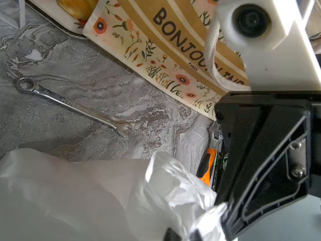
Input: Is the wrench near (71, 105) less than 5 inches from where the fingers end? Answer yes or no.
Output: No
